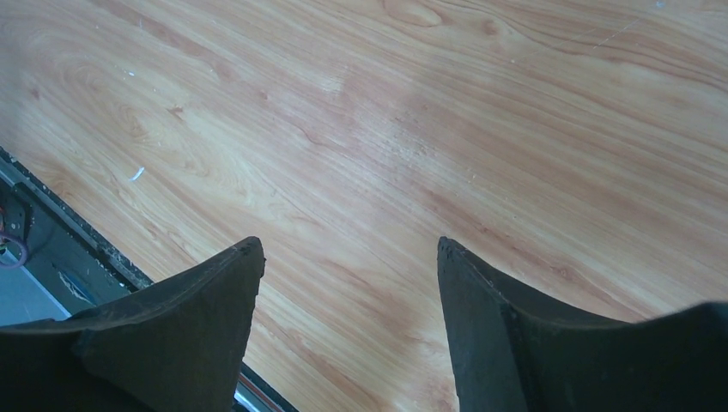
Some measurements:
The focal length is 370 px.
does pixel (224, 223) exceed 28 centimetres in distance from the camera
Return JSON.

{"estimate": true}

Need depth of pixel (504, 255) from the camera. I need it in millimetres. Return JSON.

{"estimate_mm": 246}

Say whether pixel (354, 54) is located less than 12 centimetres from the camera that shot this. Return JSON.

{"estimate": false}

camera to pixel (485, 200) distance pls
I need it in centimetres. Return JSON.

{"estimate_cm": 24.6}

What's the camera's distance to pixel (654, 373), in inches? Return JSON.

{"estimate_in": 1.6}

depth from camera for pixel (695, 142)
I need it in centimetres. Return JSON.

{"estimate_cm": 19.2}

